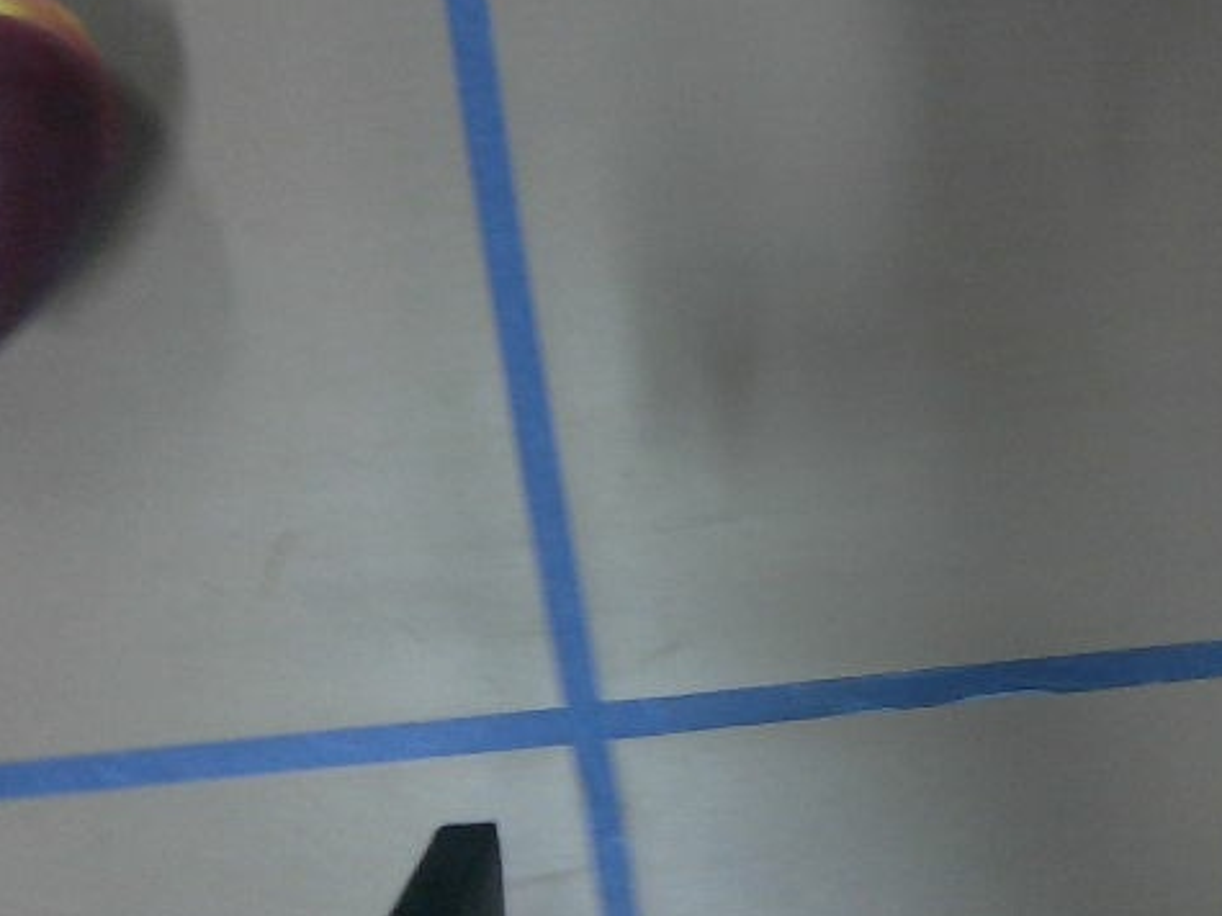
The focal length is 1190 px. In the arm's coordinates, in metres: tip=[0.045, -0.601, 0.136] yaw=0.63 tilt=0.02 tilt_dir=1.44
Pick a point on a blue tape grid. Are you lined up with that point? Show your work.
Blue tape grid: pixel (590, 721)
Going straight down, the gripper lands at: (812, 590)
Gap right in the image ≈ -0.057 m
Gap up in the image ≈ -0.033 m
Image right, in the arm's axes = (cos(yaw), sin(yaw)) = (cos(0.63), sin(0.63)) = (0.808, 0.589)
Image up, in the arm's axes = (-sin(yaw), cos(yaw)) = (-0.589, 0.808)
Move = gap right × image right + gap up × image up = -0.057 × (0.808, 0.589) + (-0.033) × (-0.589, 0.808) = (-0.027, -0.060) m
Goal = tip + move = (0.045, -0.601) + (-0.027, -0.060) = (0.018, -0.661) m
Length of the move = √((-0.027)² + (-0.060)²) = 0.066 m
Lined up (within 0.02 m)? 0.066 ≥ 0.02, so no
